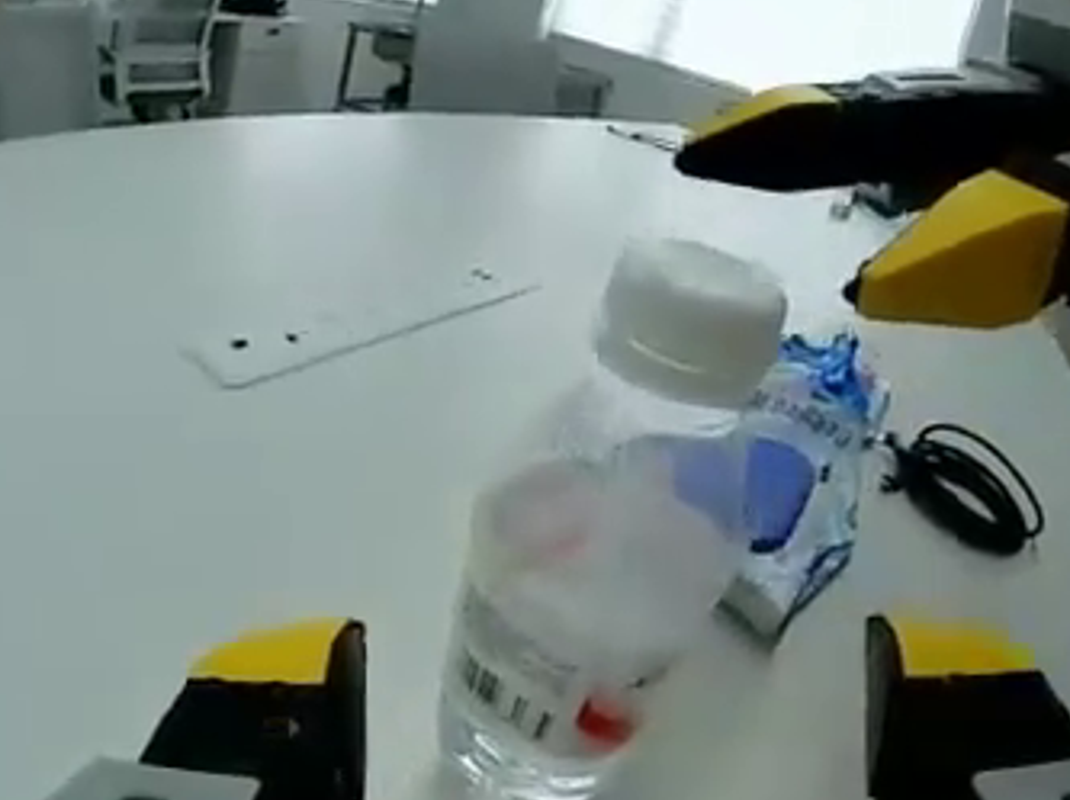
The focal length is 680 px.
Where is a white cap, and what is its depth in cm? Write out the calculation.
Pixel: (695, 316)
Opposite edges: (605, 294), (776, 351)
Size in pixels = sqrt((776 - 605)**2 + (351 - 294)**2) = 180 px
Actual size ~ 3.1 cm
Depth = focal length * actual size / size in pixels = 680 * 3.1 / 180 = 11.7 cm
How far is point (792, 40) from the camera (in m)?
2.378
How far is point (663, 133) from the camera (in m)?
1.840
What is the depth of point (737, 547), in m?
0.132
